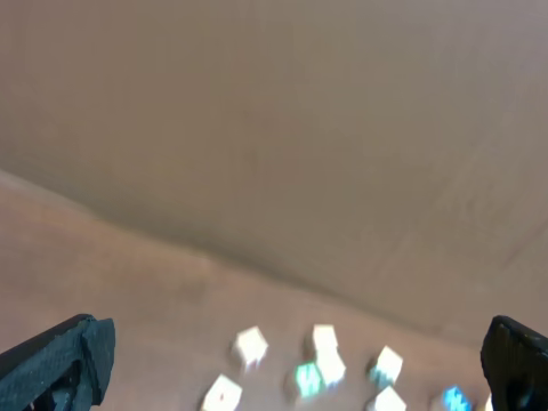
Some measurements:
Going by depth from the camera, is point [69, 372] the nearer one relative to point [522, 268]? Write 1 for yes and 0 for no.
1
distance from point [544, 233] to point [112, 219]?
620 mm
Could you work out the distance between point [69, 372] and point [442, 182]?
442 mm
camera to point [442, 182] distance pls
441 mm
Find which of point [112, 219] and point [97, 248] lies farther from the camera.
Point [112, 219]
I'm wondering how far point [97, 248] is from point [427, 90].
463 mm
